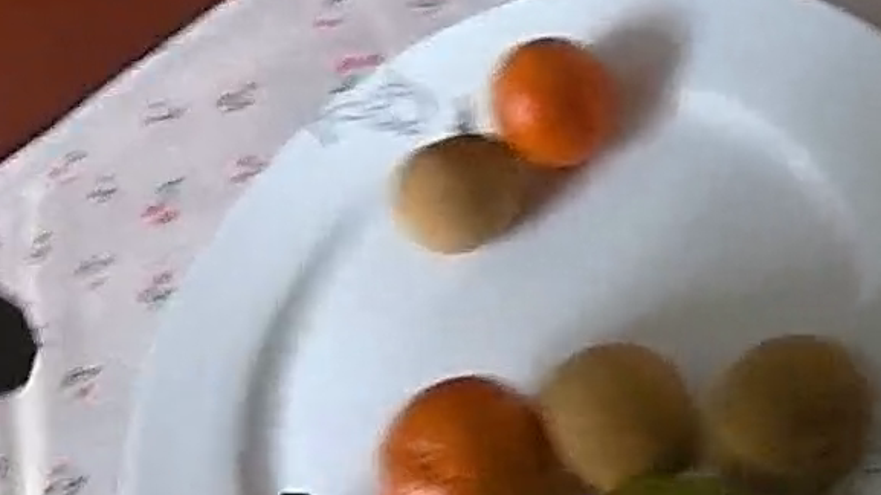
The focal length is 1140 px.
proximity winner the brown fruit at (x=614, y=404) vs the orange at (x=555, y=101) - The brown fruit
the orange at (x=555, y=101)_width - 0.028 m
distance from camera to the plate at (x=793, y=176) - 0.231 m
